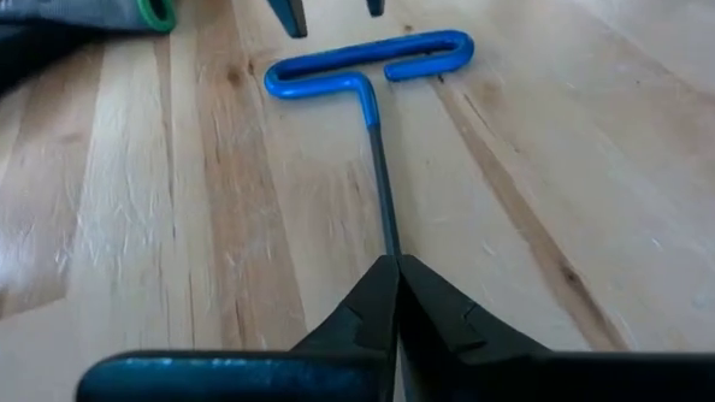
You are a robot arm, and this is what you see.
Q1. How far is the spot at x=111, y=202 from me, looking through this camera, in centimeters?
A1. 17 centimeters.

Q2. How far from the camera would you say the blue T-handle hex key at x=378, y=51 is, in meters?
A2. I'd estimate 0.20 meters.

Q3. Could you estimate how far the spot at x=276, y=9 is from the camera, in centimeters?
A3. Its depth is about 14 centimeters.

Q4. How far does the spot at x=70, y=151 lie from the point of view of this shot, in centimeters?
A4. Approximately 20 centimeters.

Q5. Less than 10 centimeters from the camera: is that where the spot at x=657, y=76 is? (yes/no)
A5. no

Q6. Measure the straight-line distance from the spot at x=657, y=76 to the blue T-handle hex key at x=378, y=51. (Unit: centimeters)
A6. Around 13 centimeters, point to point.

